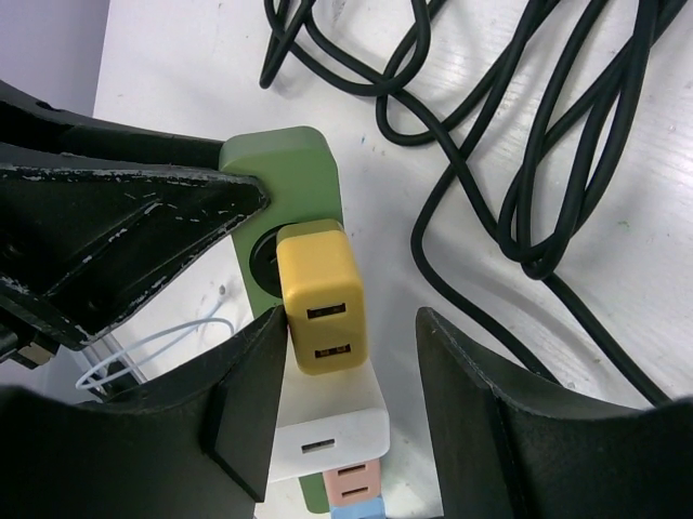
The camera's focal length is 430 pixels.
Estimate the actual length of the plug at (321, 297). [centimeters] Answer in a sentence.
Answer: The actual length of the plug at (321, 297) is close to 5.0cm.
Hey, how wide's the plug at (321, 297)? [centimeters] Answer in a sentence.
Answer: Side to side, the width of the plug at (321, 297) is about 2.5cm.
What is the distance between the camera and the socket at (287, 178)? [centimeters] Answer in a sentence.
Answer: The socket at (287, 178) appears at a camera distance of 16.1cm.
